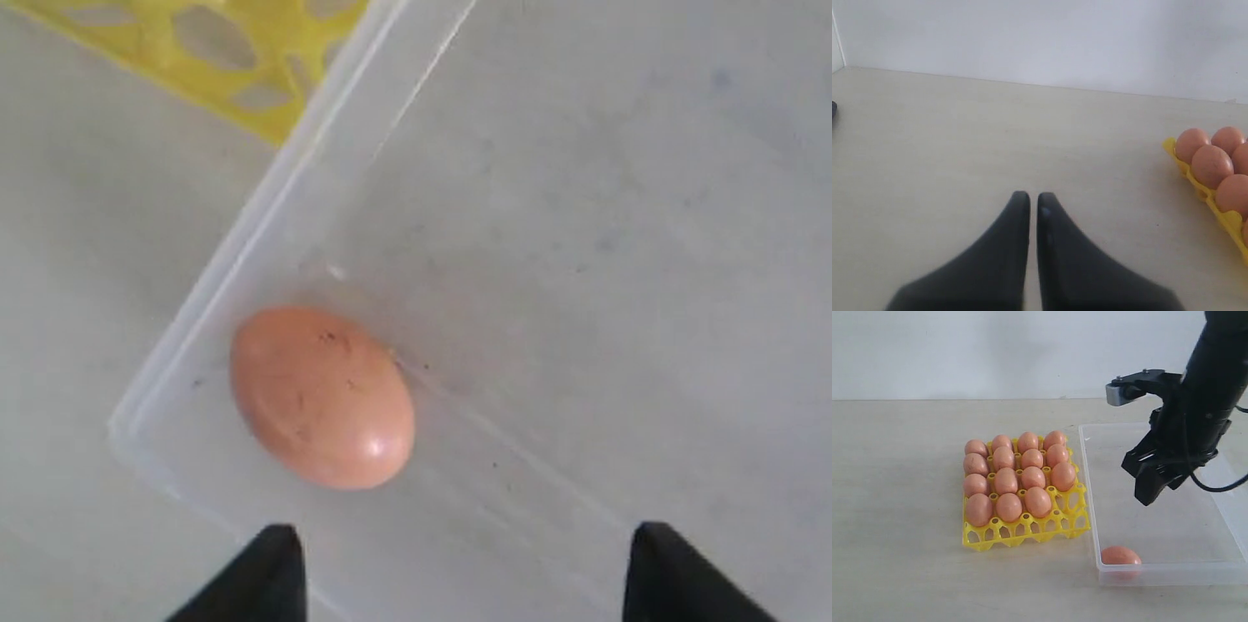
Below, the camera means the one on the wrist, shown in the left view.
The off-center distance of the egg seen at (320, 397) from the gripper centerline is 0.037 m to the left.
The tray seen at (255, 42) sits 0.182 m from the gripper's fingertips.
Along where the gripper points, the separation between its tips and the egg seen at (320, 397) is 0.091 m.
